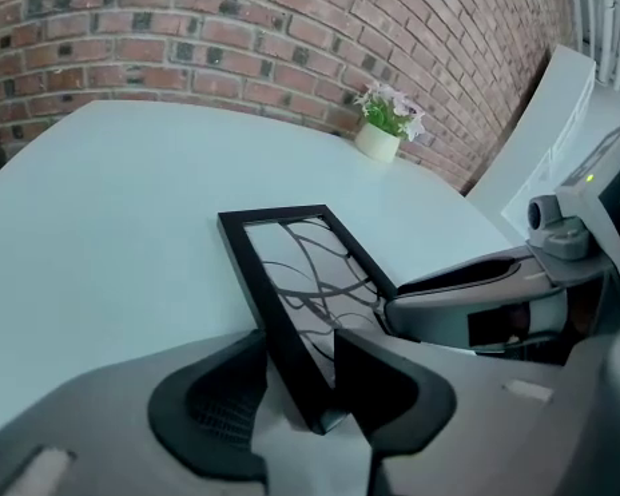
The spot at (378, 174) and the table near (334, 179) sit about 0.171m from each other.
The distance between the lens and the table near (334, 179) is 0.303m.
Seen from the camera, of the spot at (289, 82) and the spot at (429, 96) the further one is the spot at (429, 96).
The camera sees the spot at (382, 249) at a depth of 0.221m.
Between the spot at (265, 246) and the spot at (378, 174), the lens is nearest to the spot at (265, 246).
